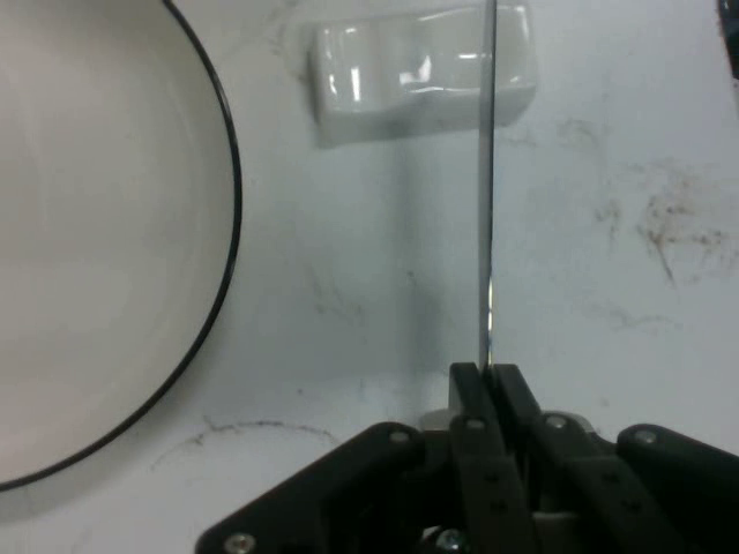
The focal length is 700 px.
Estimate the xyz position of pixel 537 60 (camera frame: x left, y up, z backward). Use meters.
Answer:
(-0.053, 0.069, -0.225)

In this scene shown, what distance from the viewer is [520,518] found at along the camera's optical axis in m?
0.099

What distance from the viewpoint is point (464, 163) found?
23.7cm

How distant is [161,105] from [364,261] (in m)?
0.083

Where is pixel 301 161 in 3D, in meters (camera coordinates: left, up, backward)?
(0.023, 0.039, -0.235)

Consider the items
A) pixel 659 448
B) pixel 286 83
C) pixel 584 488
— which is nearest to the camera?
pixel 584 488

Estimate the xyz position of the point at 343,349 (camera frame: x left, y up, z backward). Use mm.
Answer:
(9, -24, -233)

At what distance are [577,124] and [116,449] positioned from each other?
0.188 metres

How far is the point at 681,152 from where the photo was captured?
9.49 inches

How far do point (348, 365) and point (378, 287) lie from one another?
0.091 feet

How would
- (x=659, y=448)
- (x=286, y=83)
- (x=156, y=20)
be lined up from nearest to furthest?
1. (x=659, y=448)
2. (x=156, y=20)
3. (x=286, y=83)

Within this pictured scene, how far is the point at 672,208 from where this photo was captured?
240 millimetres

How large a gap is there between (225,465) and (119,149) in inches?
4.29

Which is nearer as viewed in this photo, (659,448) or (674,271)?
(659,448)

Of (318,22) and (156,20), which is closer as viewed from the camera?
(156,20)

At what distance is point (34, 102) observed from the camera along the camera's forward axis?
0.228m

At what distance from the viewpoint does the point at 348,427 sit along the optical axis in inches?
9.15

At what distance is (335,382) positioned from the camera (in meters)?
0.233

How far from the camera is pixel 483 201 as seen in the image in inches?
9.34

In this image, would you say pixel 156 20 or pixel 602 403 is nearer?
pixel 156 20

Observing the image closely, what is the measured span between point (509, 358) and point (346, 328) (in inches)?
2.20

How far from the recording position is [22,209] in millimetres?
227

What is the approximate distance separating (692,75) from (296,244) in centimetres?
14.8
